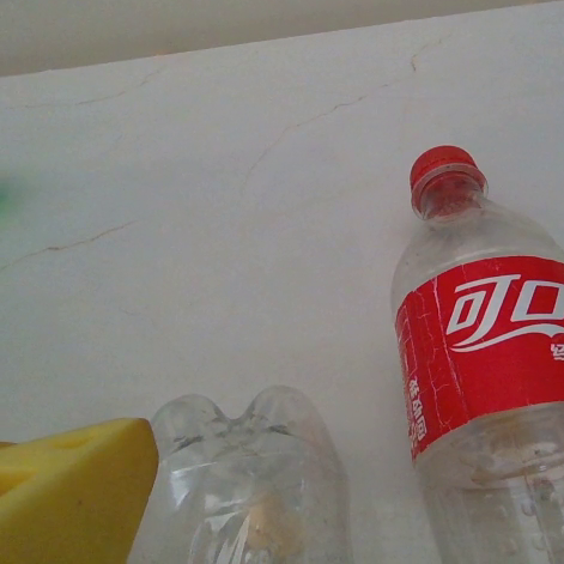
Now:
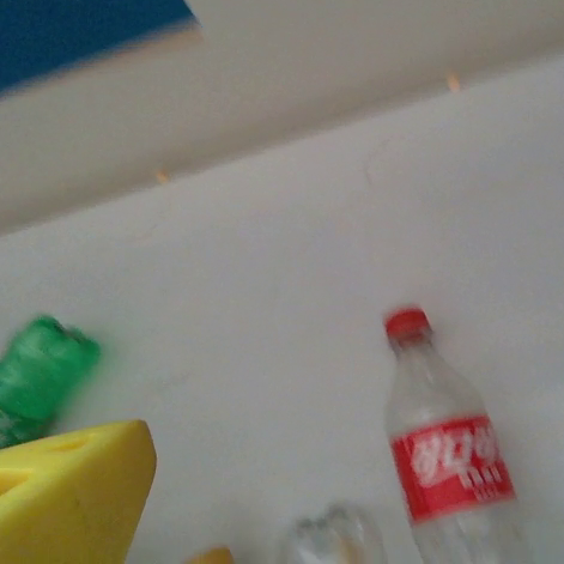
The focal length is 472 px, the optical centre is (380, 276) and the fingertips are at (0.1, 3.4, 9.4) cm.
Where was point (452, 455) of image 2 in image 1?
[521, 303]
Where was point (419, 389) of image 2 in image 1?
[458, 230]
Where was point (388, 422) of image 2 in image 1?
[397, 287]
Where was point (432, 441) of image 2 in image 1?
[483, 280]
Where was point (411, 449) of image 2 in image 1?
[437, 296]
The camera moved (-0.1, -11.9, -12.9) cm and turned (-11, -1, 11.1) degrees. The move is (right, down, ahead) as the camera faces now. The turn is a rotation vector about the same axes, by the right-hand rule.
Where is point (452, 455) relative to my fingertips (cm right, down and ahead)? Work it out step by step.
In image 1: (521, 303)
Lens distortion: small
With the camera's turn undone = (521, 303) rotated by (11, 1, -11.1) degrees = (526, 183)
Parallax in y = 183 - 455 = -272 px
Pixels from centre = 183 - 276 = -93 px
Depth = (focal length × move down - pixels from centre × move ahead) / parallax = (472 × (-11.9) - (-93) × (-12.9)) / (-272) = (-5616.8 - 1199.7) / (-272) = -6816.5 / (-272) = 25.1 cm
Right of the camera = (x - centre x) × depth / focal length = (452 - 380) × 25.1 / 472 = 3.8 cm
Down from the camera = (y - centre y) × depth / focal length = (455 - 276) × 25.1 / 472 = 9.5 cm
From the fingertips = (right, down, depth) - fingertips = (3.8, 9.5, 25.1) - (0.1, 3.4, 9.4) = (3.7, 6.1, 15.7) cm
If I closed now, would that point be between the fingertips? no
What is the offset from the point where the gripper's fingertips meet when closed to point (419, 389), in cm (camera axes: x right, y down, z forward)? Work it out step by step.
In image 1: (458, 230)
Lens distortion: small
With the camera's turn undone = (458, 230) rotated by (11, 1, -11.1) degrees = (450, 120)
Parallax in y = 120 - 389 = -269 px
Pixels from centre = 120 - 276 = -156 px
Depth = (focal length × move down - pixels from centre × move ahead) / parallax = (472 × (-11.9) - (-156) × (-12.9)) / (-269) = (-5616.8 - 2012.4) / (-269) = -7629.2 / (-269) = 28.4 cm
Right of the camera = (x - centre x) × depth / focal length = (419 - 380) × 28.4 / 472 = 2.3 cm
Down from the camera = (y - centre y) × depth / focal length = (389 - 276) × 28.4 / 472 = 6.8 cm
From the fingertips = (right, down, depth) - fingertips = (2.3, 6.8, 28.4) - (0.1, 3.4, 9.4) = (2.2, 3.4, 19.0) cm
If I closed now, would that point be between the fingertips? no
